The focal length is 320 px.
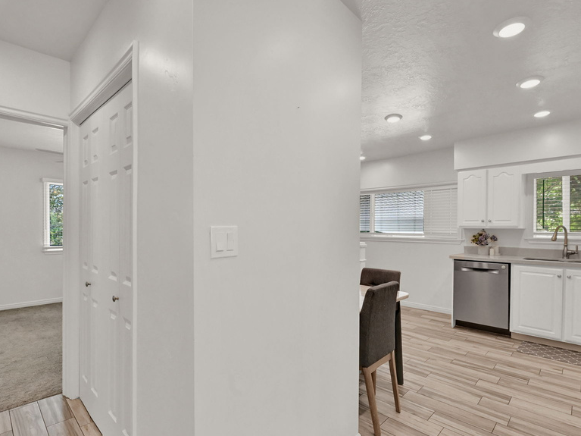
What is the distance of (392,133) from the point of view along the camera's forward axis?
14.2 feet

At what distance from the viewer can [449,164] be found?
5.10m

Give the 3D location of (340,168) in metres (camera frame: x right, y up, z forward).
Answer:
(0.28, 0.27, 1.81)

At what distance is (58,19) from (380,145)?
400 cm

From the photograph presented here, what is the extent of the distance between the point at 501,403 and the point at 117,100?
341cm

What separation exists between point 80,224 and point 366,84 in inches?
99.8

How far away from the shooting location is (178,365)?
1.18 m

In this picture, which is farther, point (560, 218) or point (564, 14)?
point (560, 218)

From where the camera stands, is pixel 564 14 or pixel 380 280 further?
pixel 380 280

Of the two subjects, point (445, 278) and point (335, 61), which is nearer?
point (335, 61)

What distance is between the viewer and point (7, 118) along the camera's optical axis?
91.2 inches

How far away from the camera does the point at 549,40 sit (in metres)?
2.14

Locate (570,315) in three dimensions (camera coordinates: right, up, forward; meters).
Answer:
(3.12, -1.09, 3.51)

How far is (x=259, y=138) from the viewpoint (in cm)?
136

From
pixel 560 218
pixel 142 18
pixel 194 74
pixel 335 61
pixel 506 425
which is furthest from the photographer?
pixel 560 218

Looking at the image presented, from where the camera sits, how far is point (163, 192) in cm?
130

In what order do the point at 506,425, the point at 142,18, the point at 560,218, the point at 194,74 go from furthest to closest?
1. the point at 560,218
2. the point at 506,425
3. the point at 142,18
4. the point at 194,74

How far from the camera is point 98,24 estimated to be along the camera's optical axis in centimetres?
197

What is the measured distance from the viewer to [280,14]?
1462 millimetres

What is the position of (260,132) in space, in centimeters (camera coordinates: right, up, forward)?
(-12, 35, 136)

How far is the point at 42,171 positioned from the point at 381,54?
564 centimetres

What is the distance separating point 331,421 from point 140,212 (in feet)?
4.76

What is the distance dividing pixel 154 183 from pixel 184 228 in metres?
0.34
